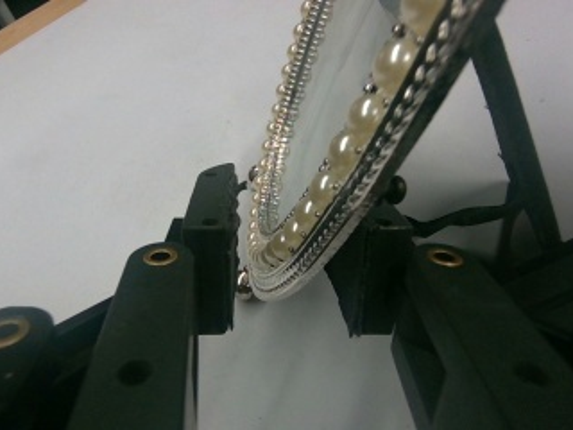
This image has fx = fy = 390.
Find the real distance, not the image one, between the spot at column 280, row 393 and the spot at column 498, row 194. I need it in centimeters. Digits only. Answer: 12.5
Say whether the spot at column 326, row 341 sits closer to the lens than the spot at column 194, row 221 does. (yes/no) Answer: no
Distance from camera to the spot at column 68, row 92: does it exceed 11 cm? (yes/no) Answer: yes
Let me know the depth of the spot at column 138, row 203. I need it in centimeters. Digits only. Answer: 18.6
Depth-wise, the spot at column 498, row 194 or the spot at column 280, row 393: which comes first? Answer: spot at column 280, row 393
